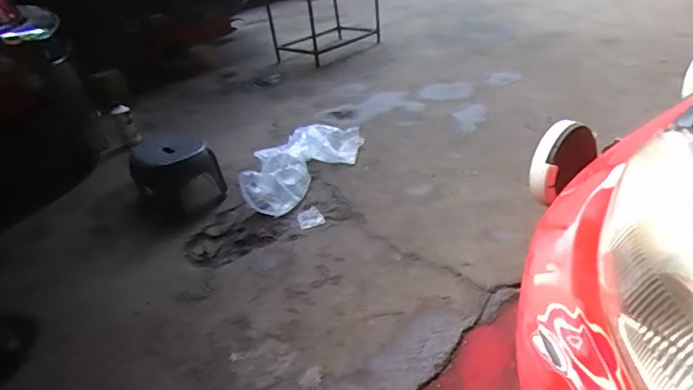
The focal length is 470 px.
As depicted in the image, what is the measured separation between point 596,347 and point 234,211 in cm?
133.4

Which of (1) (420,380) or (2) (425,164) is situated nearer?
(1) (420,380)

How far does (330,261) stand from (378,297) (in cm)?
21.7

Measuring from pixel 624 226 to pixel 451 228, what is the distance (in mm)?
955

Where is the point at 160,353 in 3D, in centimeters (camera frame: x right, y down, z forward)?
(-42.8, 36.5, 108.7)

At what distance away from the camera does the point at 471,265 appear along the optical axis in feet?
4.188

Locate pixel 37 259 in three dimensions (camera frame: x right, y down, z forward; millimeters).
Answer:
(-800, 167, 1227)

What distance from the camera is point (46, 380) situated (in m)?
1.004

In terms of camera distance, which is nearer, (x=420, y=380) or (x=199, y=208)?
(x=420, y=380)

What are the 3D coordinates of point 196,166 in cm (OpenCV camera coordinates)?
(-51.2, -9.9, 161.8)

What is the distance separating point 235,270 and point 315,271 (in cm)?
23.0

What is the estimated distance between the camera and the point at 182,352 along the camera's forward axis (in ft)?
3.585

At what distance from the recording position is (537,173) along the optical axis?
0.827 meters

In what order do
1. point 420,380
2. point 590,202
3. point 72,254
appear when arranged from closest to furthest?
point 590,202 → point 420,380 → point 72,254

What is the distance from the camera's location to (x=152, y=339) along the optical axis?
1.117 m

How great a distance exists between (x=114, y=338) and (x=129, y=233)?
0.440 meters

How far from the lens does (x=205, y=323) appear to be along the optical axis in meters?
1.166

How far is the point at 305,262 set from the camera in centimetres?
138.1

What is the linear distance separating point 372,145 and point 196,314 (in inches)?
42.27

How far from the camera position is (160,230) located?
1.513 metres

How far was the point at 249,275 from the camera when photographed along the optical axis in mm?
1320

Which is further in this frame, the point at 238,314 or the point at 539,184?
the point at 238,314

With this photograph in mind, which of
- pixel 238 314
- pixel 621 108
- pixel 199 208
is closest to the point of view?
pixel 238 314
